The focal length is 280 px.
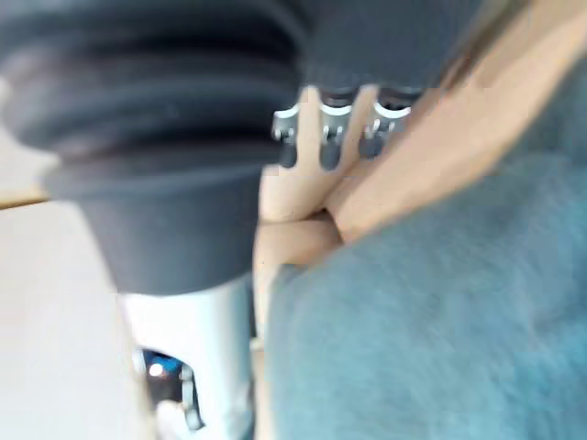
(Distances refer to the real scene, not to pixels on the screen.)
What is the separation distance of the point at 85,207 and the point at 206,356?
82mm

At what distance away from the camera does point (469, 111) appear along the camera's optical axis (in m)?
0.188

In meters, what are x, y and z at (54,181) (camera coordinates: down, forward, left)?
(-0.013, 0.078, 0.065)

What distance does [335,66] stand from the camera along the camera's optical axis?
0.069 metres

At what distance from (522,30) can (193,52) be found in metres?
0.202

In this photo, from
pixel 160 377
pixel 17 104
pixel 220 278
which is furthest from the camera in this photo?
pixel 160 377

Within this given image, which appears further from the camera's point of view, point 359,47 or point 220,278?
point 220,278

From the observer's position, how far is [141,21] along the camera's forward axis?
5.1cm

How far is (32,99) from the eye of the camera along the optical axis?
6.1 cm

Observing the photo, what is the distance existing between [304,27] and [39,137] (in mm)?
72

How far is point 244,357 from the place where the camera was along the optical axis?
139mm

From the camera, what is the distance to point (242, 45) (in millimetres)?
61

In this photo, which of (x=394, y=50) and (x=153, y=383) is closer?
(x=394, y=50)

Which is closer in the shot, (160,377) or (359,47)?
(359,47)

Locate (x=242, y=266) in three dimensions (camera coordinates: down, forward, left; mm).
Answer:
(15, 110, 17)

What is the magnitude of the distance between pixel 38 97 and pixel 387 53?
8.1cm

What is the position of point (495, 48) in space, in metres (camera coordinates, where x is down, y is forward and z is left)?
(-0.111, 0.168, -0.129)

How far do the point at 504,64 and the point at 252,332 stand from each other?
0.709 feet

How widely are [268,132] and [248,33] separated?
0.022 m

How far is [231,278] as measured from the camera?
0.109 meters

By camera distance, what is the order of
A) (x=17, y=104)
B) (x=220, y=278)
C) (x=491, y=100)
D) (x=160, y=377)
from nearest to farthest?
(x=17, y=104) → (x=220, y=278) → (x=160, y=377) → (x=491, y=100)

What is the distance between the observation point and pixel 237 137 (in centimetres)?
6.7

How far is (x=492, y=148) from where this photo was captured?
0.583ft
